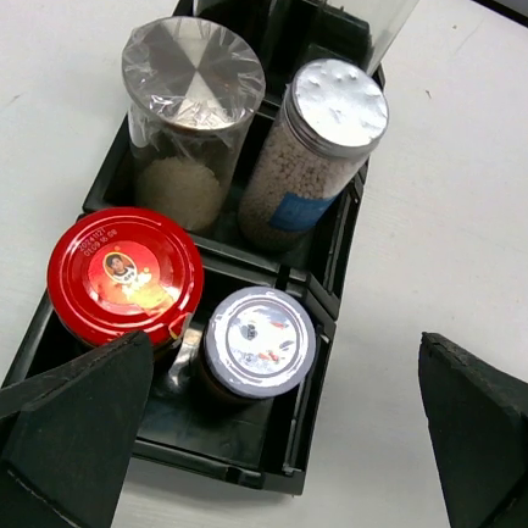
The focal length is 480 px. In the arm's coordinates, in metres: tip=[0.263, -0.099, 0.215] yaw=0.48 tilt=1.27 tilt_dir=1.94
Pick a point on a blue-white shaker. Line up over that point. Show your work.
Blue-white shaker: pixel (327, 127)
Going straight down, the gripper lands at: (192, 413)
Offset right in the picture ≈ 0.034 m
Offset up in the picture ≈ 0.126 m
Picture right, in the arm's axes = (cos(yaw), sin(yaw)) = (cos(0.48), sin(0.48)) = (0.887, 0.462)
Picture up, in the arm's axes = (-sin(yaw), cos(yaw)) = (-0.462, 0.887)
Move = offset right × picture right + offset up × picture up = 0.034 × (0.887, 0.462) + 0.126 × (-0.462, 0.887) = (-0.028, 0.127) m
Goal = tip + move = (0.263, -0.099) + (-0.028, 0.127) = (0.235, 0.028) m
Length of the move = √((-0.028)² + 0.127²) = 0.130 m
Lined up already (within 0.02 m)? 0.130 ≥ 0.02, so no
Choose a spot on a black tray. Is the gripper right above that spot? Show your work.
Black tray: pixel (227, 440)
Going straight down, the gripper lands at: (192, 413)
Offset right in the picture ≈ 0.025 m
Offset up in the picture ≈ -0.017 m
Picture right, in the arm's axes = (cos(yaw), sin(yaw)) = (cos(0.48), sin(0.48)) = (0.887, 0.462)
Picture up, in the arm's axes = (-sin(yaw), cos(yaw)) = (-0.462, 0.887)
Move = offset right × picture right + offset up × picture up = 0.025 × (0.887, 0.462) + (-0.017) × (-0.462, 0.887) = (0.030, -0.004) m
Goal = tip + move = (0.263, -0.099) + (0.030, -0.004) = (0.293, -0.103) m
Length of the move = √(0.030² + (-0.004)²) = 0.030 m
Lined up (within 0.02 m)? 0.030 ≥ 0.02, so no
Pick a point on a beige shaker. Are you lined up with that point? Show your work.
Beige shaker: pixel (190, 79)
Going straight down, the gripper lands at: (192, 413)
Offset right in the picture ≈ -0.035 m
Offset up in the picture ≈ 0.137 m
Picture right, in the arm's axes = (cos(yaw), sin(yaw)) = (cos(0.48), sin(0.48)) = (0.887, 0.462)
Picture up, in the arm's axes = (-sin(yaw), cos(yaw)) = (-0.462, 0.887)
Move = offset right × picture right + offset up × picture up = -0.035 × (0.887, 0.462) + 0.137 × (-0.462, 0.887) = (-0.094, 0.105) m
Goal = tip + move = (0.263, -0.099) + (-0.094, 0.105) = (0.169, 0.006) m
Length of the move = √((-0.094)² + 0.105²) = 0.141 m
Lined up (within 0.02 m)? 0.141 ≥ 0.02, so no
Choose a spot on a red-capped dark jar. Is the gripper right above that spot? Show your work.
Red-capped dark jar: pixel (124, 274)
Going straight down, the gripper lands at: (192, 413)
Offset right in the picture ≈ -0.052 m
Offset up in the picture ≈ 0.042 m
Picture right, in the arm's axes = (cos(yaw), sin(yaw)) = (cos(0.48), sin(0.48)) = (0.887, 0.462)
Picture up, in the arm's axes = (-sin(yaw), cos(yaw)) = (-0.462, 0.887)
Move = offset right × picture right + offset up × picture up = -0.052 × (0.887, 0.462) + 0.042 × (-0.462, 0.887) = (-0.066, 0.013) m
Goal = tip + move = (0.263, -0.099) + (-0.066, 0.013) = (0.197, -0.086) m
Length of the move = √((-0.066)² + 0.013²) = 0.067 m
Lined up (within 0.02 m)? 0.067 ≥ 0.02, so no
